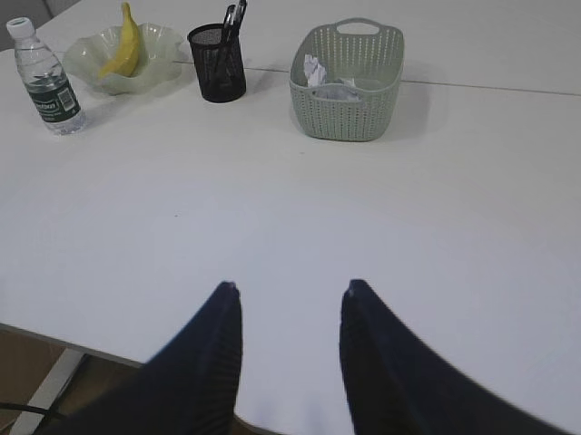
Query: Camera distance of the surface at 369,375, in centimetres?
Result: about 8.7 centimetres
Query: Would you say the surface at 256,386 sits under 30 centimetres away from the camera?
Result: no
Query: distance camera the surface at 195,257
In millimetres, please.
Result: about 514 millimetres
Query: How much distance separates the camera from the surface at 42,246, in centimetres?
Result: about 54.7 centimetres
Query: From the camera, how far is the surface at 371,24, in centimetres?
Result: about 85.1 centimetres
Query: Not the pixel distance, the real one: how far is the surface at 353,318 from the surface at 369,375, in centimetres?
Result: about 1.5 centimetres
